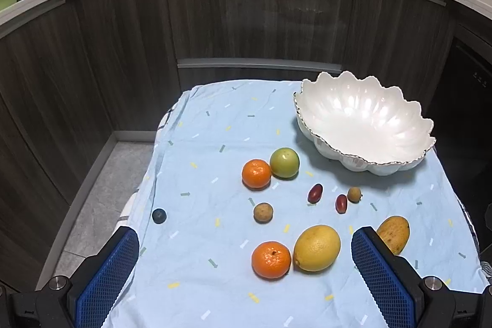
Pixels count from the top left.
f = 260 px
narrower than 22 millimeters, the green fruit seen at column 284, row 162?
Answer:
nope
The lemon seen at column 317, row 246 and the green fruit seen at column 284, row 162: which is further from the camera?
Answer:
the green fruit
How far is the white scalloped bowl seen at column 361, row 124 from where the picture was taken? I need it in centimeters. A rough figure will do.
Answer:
50 centimeters
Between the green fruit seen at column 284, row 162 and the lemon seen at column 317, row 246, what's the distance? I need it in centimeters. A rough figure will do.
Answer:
15 centimeters
